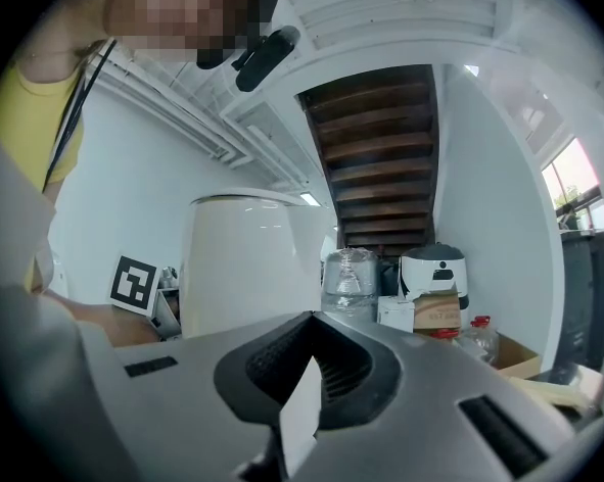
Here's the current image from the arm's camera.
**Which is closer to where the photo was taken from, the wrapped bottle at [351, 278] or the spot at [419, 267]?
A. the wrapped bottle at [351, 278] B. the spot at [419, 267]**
B.

